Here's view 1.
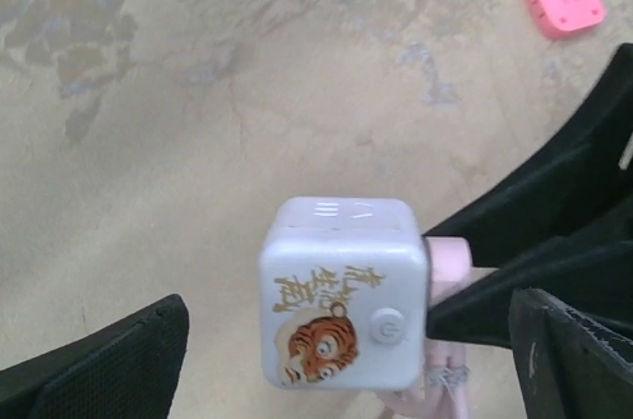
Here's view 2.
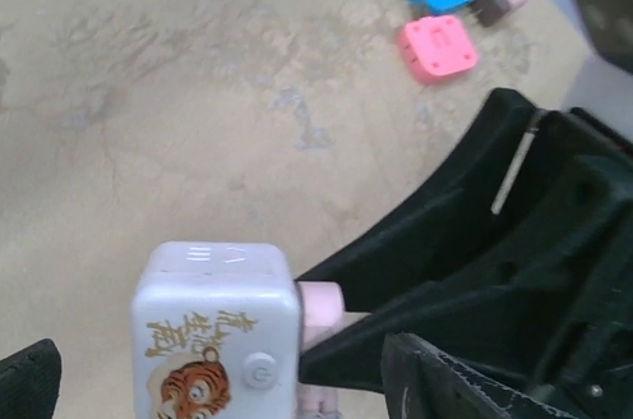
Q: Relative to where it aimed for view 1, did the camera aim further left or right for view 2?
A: right
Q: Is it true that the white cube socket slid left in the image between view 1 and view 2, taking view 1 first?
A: yes
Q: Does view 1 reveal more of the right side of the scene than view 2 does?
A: no
